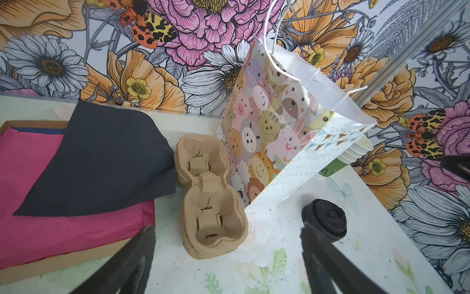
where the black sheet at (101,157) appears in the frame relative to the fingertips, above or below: Above.
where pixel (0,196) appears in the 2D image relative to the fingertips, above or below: Above.
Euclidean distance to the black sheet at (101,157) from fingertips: 29.1cm.
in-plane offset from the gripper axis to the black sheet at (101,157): 21.6cm to the left and 6.3cm down.
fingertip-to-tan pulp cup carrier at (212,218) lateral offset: 2.8cm to the left.
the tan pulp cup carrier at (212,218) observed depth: 30.4cm.
